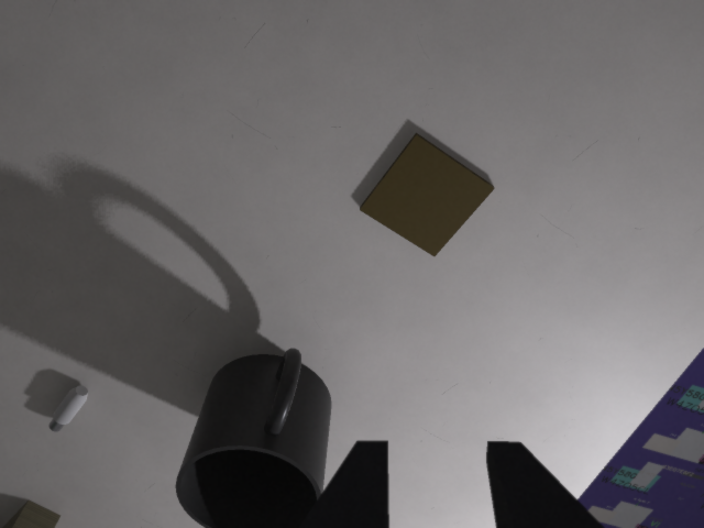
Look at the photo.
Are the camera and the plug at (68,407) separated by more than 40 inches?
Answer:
No
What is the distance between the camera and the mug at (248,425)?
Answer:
Roughly 14 inches
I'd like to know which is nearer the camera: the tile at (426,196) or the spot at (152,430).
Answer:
The tile at (426,196)
